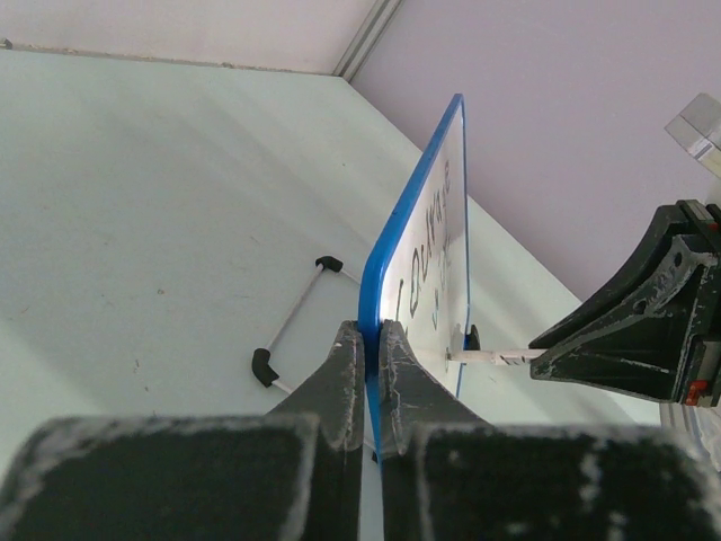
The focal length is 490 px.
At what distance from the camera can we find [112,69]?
1.501 ft

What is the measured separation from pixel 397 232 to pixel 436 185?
85 millimetres

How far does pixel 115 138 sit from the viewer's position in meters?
0.394

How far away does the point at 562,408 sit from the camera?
0.501 meters

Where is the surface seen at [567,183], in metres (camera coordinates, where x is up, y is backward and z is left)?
(0.137, -0.745, -0.325)

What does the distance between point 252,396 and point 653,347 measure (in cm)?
23.7

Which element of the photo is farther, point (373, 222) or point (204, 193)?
point (373, 222)

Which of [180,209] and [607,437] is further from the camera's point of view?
[180,209]

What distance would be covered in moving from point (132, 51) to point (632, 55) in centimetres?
63.5

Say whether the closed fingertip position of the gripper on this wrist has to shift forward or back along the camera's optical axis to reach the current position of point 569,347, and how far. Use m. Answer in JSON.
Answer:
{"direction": "forward", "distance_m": 0.133}

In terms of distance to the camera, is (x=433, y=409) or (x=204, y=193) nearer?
(x=433, y=409)

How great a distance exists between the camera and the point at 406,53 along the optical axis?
812mm

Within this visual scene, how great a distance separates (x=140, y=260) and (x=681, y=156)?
2.305ft

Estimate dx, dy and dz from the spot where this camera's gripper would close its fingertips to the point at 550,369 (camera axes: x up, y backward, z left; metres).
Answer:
(-0.042, -0.144, -0.112)

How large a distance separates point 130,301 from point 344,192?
30.2 cm

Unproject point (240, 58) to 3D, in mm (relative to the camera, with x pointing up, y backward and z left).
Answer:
(274, -630, 154)

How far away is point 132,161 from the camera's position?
1.266 feet

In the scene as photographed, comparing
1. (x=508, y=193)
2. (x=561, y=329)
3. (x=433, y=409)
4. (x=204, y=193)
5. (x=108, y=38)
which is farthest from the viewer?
(x=508, y=193)

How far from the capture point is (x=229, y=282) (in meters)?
0.356

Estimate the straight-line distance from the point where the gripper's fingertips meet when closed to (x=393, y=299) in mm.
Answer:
15

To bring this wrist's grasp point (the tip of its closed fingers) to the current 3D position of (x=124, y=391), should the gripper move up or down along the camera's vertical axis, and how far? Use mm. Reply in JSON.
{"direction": "down", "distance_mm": 45}

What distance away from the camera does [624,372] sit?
27.8 centimetres

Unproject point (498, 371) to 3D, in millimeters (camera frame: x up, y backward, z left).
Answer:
(-102, -481, -139)

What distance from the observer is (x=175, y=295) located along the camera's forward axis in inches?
12.64

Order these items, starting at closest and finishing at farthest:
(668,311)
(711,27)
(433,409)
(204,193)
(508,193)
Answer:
(433,409) < (668,311) < (204,193) < (711,27) < (508,193)

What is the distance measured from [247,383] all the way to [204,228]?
13.7cm

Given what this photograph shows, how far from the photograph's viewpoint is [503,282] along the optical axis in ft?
2.086
